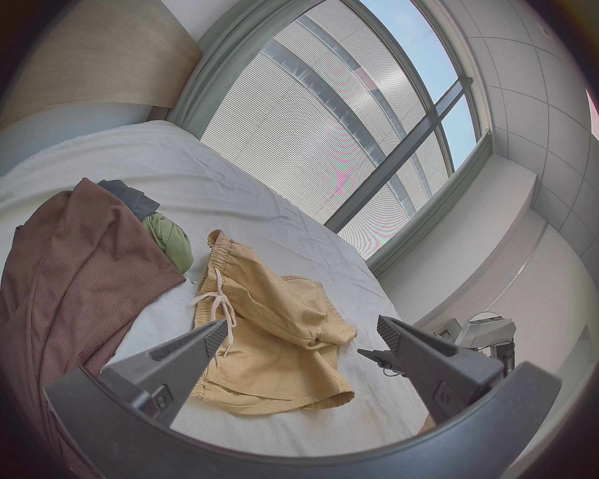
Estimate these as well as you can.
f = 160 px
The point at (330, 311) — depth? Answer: 48.6 centimetres
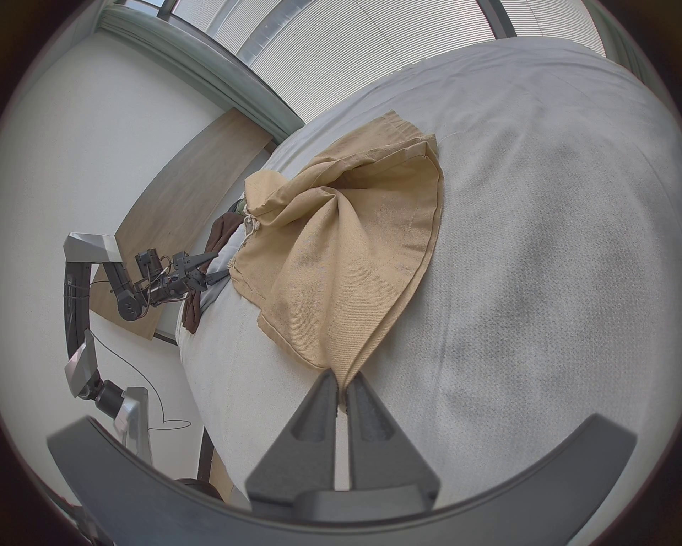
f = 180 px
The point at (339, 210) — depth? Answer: 16.7 centimetres
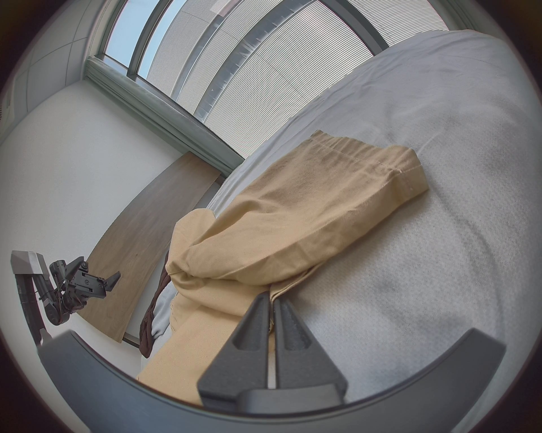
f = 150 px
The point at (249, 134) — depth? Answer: 110.2 centimetres
